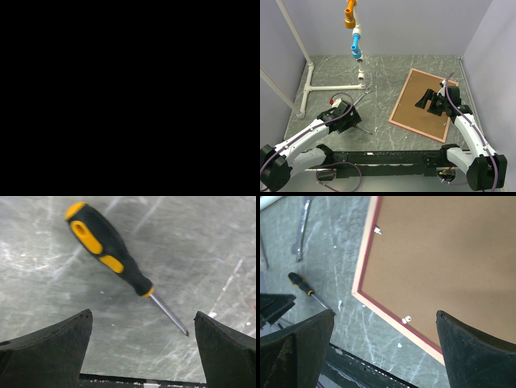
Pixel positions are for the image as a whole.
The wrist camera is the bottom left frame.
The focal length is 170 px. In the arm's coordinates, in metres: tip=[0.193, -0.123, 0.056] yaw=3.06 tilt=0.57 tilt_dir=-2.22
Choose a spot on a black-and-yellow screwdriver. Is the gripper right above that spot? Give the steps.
Black-and-yellow screwdriver: pixel (105, 248)
Where the gripper would land: (130, 291)
Offset right in the image ≈ -0.025 m
Offset up in the image ≈ 0.053 m
Image right, in the arm's axes = (cos(yaw), sin(yaw)) = (cos(3.06), sin(3.06)) = (-0.997, 0.082)
Image up, in the arm's axes = (-sin(yaw), cos(yaw)) = (-0.082, -0.997)
Move = offset right × image right + offset up × image up = -0.025 × (-0.997, 0.082) + 0.053 × (-0.082, -0.997) = (0.021, -0.055) m
Target = tip + move = (0.193, -0.123) + (0.021, -0.055) = (0.214, -0.178) m
Length of the move = √(0.021² + (-0.055)²) = 0.059 m
Lined up (within 0.02 m)? 0.059 ≥ 0.02, so no
